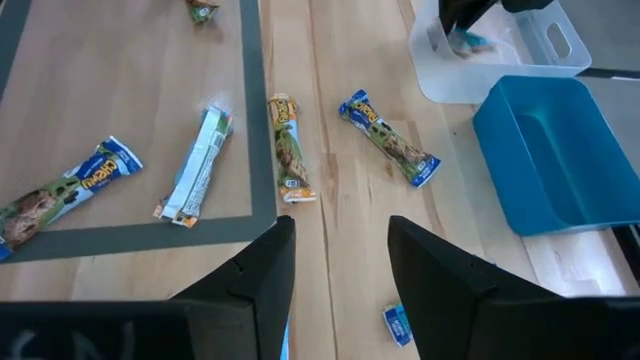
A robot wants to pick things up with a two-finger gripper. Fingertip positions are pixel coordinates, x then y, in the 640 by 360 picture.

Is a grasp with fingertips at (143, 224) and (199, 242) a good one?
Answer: No

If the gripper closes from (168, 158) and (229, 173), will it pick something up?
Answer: Yes

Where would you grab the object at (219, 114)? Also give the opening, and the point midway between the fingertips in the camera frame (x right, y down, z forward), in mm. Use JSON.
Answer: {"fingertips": [[173, 158], [225, 171]], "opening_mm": 54, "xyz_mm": [-122, -15, 334]}

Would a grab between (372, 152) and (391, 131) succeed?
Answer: Yes

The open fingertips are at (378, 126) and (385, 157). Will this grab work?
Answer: No

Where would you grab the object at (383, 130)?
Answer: [[362, 152], [401, 130]]

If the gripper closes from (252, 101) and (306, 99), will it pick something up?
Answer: No

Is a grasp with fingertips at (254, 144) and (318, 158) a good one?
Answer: Yes

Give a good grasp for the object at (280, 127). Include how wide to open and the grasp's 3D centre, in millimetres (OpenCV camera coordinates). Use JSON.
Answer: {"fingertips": [[264, 149], [306, 145]], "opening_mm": 46, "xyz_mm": [-36, -35, 359]}

